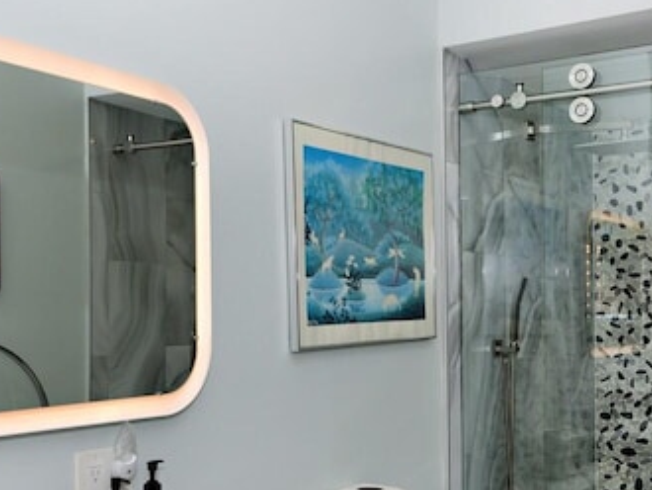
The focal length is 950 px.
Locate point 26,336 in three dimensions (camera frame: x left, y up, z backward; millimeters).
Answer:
(510, -160, -1667)

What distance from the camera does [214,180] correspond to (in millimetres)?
2058

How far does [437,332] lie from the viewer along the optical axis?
281 centimetres

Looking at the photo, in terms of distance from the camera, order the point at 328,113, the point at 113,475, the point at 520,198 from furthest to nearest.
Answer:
the point at 520,198 > the point at 328,113 > the point at 113,475

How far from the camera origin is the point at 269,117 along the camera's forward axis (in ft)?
7.29

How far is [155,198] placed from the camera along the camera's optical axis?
1944 mm

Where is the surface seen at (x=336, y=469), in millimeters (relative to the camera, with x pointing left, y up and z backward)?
(-27, -567, -2364)

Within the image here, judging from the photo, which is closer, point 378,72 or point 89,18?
point 89,18

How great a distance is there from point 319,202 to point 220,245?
0.35 m

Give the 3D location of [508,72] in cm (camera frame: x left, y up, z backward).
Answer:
(-56, 52, -290)

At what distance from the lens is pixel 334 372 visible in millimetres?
2385

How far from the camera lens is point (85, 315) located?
1.78 metres

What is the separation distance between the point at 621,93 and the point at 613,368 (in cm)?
78

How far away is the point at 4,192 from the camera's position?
1.67 metres

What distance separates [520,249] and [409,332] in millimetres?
474

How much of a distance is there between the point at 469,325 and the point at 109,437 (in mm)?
1414

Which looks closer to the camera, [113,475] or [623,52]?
[113,475]

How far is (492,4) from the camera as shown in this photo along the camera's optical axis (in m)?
2.85

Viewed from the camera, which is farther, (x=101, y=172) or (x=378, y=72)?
(x=378, y=72)

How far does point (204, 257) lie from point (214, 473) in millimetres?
455

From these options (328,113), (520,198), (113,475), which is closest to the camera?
(113,475)

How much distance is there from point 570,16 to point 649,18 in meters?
0.22

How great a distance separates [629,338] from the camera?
2656mm
